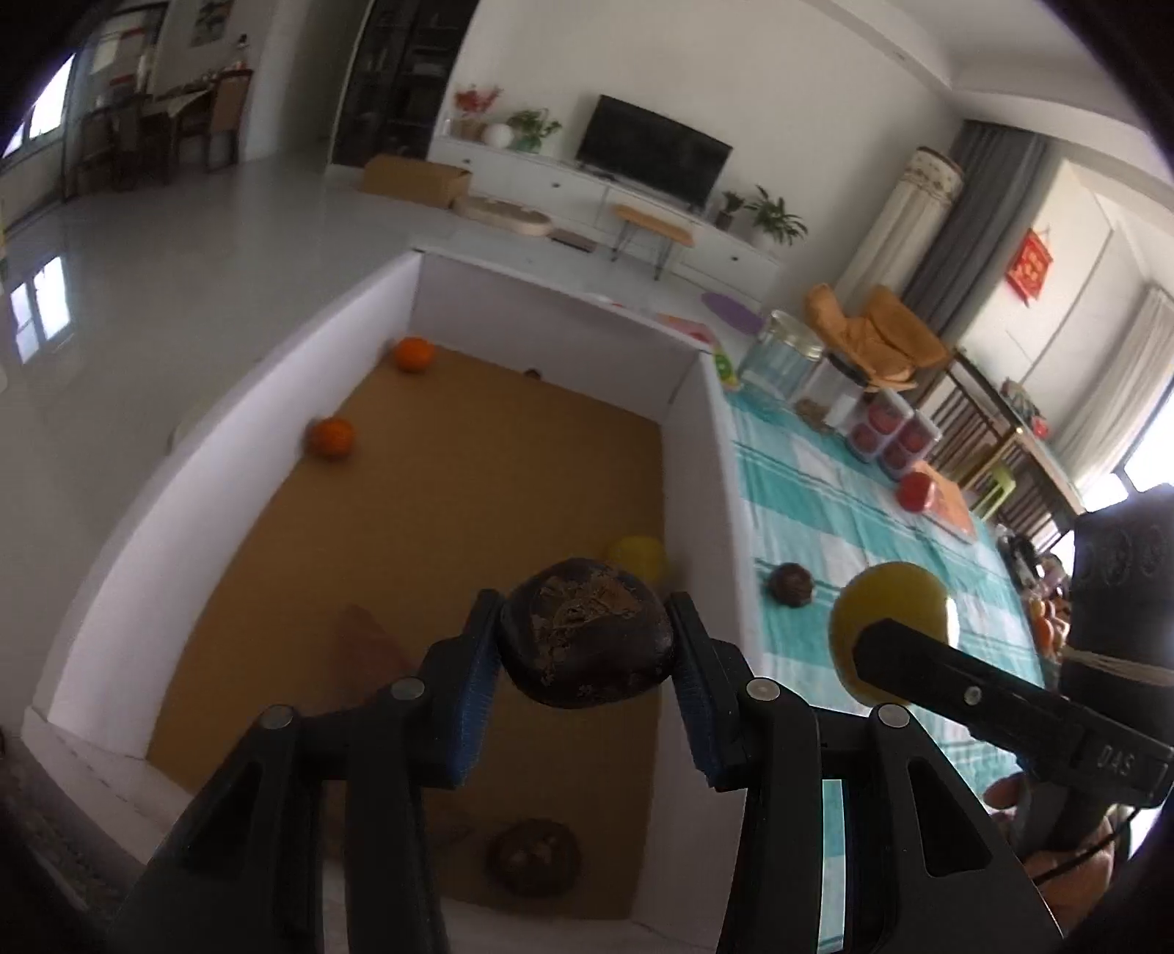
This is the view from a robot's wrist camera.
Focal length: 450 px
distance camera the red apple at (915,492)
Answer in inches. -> 22.3 in
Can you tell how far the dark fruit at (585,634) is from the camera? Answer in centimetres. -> 9.3 cm
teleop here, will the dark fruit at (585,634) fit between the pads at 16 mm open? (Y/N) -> N
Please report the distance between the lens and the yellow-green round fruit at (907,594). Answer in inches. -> 4.1 in
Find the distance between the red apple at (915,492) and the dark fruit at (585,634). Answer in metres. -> 0.703 m
